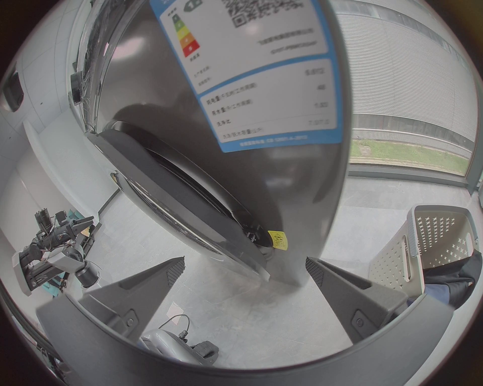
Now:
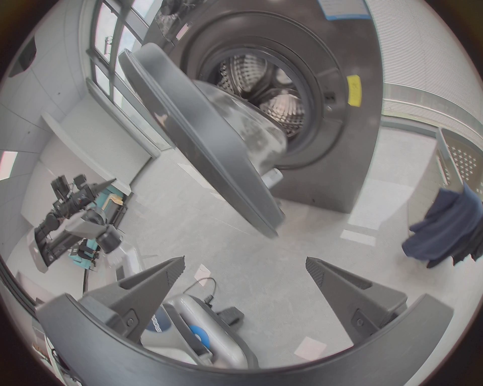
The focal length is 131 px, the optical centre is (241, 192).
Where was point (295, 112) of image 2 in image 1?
hidden
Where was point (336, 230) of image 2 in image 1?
[290, 302]
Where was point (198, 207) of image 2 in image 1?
[159, 261]
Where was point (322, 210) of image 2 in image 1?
[276, 281]
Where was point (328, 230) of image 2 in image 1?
[281, 302]
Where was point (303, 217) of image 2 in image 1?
[257, 287]
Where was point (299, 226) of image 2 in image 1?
[253, 296]
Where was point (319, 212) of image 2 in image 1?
[273, 283]
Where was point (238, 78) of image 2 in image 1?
hidden
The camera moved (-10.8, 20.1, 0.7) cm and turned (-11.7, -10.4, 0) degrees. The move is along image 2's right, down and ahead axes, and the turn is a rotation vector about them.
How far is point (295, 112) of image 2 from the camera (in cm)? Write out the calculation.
Same point in image 1: hidden, so can't triangulate
Estimated depth ≈ 48.6 cm
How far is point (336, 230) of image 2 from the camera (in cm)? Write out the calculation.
Same point in image 1: (290, 302)
Lens distortion: too large to triangulate
Estimated depth ≈ 44.1 cm
